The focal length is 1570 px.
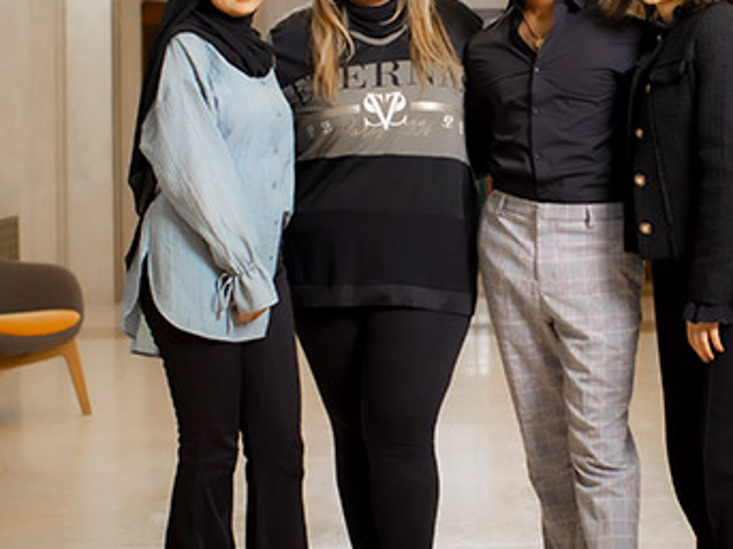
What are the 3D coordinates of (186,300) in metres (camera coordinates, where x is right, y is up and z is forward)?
(-0.34, -0.05, 3.02)

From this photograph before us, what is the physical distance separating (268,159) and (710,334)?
2.94 ft

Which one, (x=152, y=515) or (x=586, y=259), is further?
(x=152, y=515)

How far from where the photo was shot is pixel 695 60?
2.82 m

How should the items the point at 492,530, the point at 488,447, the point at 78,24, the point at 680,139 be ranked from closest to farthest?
the point at 680,139 < the point at 492,530 < the point at 488,447 < the point at 78,24

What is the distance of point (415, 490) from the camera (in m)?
3.11

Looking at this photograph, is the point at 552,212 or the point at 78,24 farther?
the point at 78,24

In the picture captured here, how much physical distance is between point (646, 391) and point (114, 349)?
9.58 feet

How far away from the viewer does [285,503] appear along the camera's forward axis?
3164 mm

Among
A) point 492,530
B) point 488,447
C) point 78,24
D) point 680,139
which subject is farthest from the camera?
point 78,24

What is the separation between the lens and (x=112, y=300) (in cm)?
1083

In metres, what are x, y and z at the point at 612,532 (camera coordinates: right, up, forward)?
(0.47, -0.50, 3.02)

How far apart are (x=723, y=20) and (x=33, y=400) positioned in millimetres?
4514

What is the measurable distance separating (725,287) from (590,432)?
413mm

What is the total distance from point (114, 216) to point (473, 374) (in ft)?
14.5

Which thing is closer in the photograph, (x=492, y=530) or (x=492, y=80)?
(x=492, y=80)

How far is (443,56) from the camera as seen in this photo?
3.06 meters

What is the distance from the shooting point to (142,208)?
3.17m

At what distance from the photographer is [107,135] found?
1080 cm

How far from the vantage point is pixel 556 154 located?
294 centimetres

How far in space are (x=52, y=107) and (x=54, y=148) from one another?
273 mm

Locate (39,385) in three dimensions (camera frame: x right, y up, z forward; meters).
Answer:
(-1.44, -0.49, 7.13)

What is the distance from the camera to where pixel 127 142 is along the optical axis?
1227 centimetres
